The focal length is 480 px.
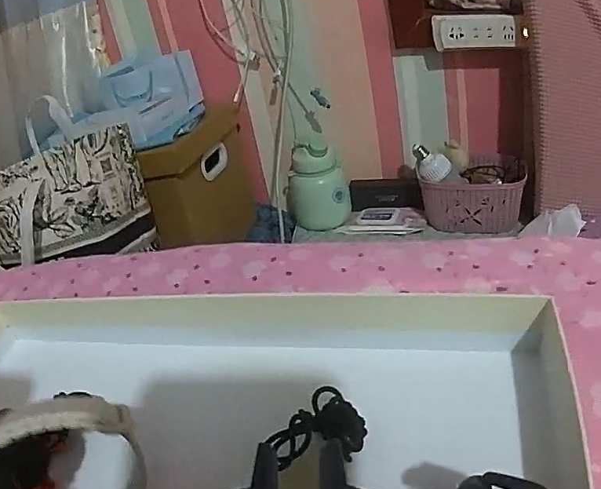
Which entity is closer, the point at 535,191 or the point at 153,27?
the point at 535,191

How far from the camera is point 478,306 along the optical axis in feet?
0.655

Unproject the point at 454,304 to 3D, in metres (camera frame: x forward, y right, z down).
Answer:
(0.202, 0.067, 0.025)

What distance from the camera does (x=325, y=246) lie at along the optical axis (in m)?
0.293

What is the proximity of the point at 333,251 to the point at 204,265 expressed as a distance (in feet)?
0.273

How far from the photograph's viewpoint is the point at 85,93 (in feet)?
2.997

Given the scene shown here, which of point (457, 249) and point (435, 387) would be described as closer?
point (435, 387)

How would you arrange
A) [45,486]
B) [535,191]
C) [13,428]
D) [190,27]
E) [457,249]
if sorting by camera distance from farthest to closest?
1. [190,27]
2. [535,191]
3. [457,249]
4. [45,486]
5. [13,428]

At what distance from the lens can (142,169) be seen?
0.710m

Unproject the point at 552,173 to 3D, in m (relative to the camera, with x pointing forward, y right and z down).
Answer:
(0.711, 0.408, -0.130)

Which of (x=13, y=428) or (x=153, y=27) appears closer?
(x=13, y=428)

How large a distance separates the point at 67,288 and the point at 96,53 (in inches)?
30.21

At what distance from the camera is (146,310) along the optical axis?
0.243 metres

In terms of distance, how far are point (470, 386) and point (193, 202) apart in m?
0.646

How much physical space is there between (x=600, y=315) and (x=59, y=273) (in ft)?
1.199

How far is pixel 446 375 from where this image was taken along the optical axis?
202mm

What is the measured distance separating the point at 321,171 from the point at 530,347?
2.348 ft

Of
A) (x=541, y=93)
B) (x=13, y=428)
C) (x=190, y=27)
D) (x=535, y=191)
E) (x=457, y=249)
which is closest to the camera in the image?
(x=13, y=428)

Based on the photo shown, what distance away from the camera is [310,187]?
2.926ft

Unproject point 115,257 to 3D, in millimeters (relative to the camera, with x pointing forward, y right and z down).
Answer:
(343, -138, 7)

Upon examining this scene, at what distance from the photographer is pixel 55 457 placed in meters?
0.198

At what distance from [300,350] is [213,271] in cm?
9.2

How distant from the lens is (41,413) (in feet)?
0.461
